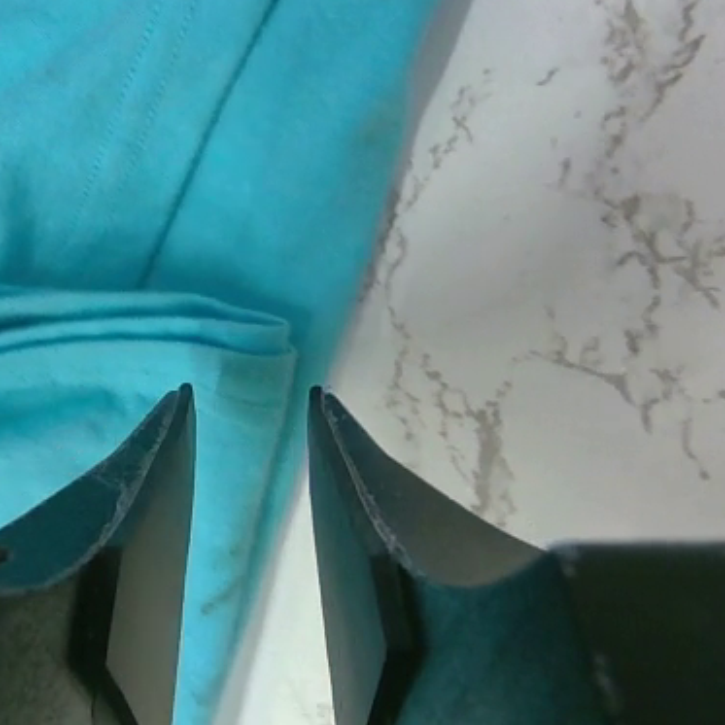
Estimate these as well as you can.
- gap fingertips the teal cloth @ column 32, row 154: 7 cm
